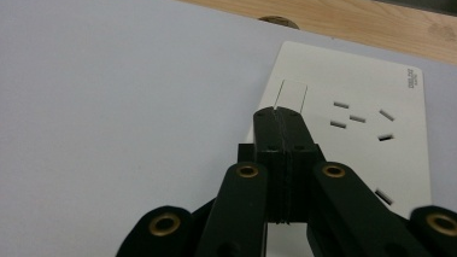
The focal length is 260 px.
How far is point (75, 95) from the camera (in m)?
0.174
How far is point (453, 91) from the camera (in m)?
0.175
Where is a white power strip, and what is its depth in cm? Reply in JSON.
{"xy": [355, 94], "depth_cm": 14.2}
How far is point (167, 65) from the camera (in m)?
0.190
